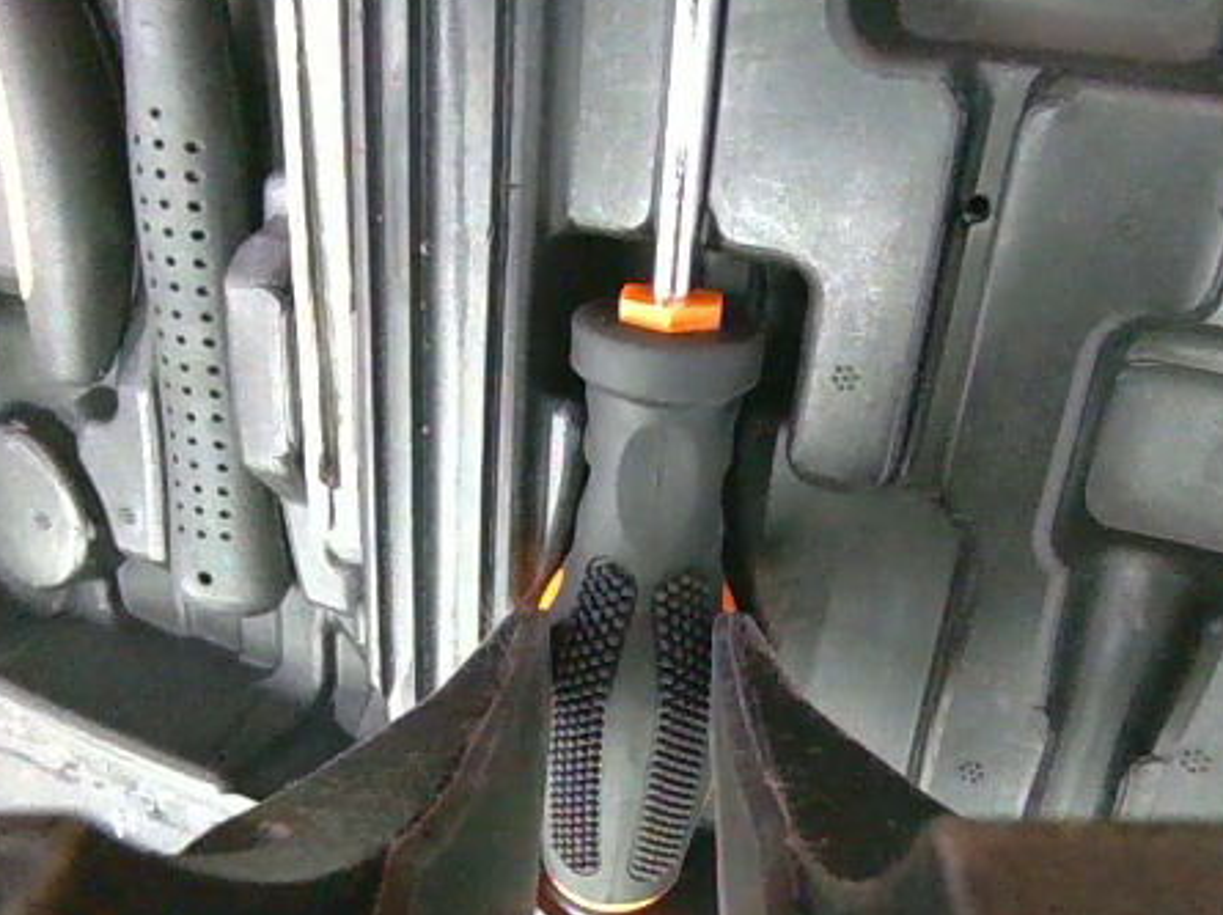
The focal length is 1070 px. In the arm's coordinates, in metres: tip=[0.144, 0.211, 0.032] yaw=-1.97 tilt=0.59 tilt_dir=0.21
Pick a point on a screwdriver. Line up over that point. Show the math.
Screwdriver: at (630, 482)
Going straight down, the gripper lands at: (635, 641)
Error right in the image ≈ 0.001 m
Error up in the image ≈ 0.026 m
Image right, in the arm's axes = (cos(yaw), sin(yaw)) = (cos(-1.97), sin(-1.97)) = (-0.389, -0.921)
Image up, in the arm's axes = (-sin(yaw), cos(yaw)) = (0.921, -0.389)
Move = error right * image right + error up * image up = 0.001 * (-0.389, -0.921) + 0.026 * (0.921, -0.389) = (0.024, -0.011) m
New position = tip + move = (0.144, 0.211) + (0.024, -0.011) = (0.168, 0.200) m
Distance to move = sqrt(0.024^2 + (-0.011)^2) = 0.026 m
Lined up already (within 0.02 m)? 0.026 >= 0.02, so no
